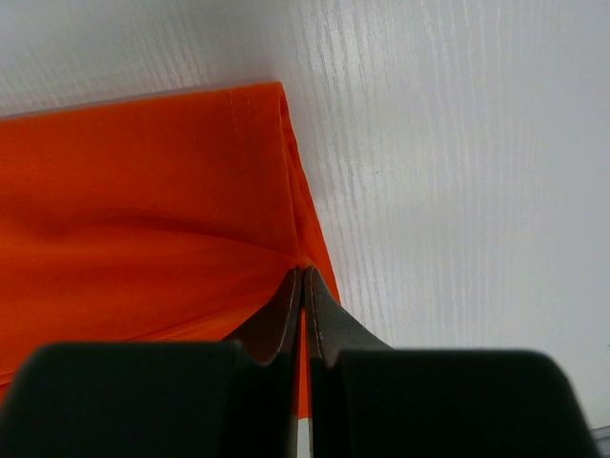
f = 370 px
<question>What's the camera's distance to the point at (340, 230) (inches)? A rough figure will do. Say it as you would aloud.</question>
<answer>seven inches</answer>
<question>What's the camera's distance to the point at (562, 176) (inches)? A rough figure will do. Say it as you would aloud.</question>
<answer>seven inches</answer>
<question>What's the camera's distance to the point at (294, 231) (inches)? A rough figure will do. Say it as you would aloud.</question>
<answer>seven inches</answer>
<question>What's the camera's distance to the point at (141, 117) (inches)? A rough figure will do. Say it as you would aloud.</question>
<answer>five inches</answer>
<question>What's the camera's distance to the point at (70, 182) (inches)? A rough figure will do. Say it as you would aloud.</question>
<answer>six inches</answer>
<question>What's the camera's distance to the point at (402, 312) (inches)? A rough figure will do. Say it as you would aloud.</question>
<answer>eight inches</answer>
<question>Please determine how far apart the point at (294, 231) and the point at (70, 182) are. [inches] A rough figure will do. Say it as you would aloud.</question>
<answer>four inches</answer>
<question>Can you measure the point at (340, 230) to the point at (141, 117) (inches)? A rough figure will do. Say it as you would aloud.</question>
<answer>four inches</answer>
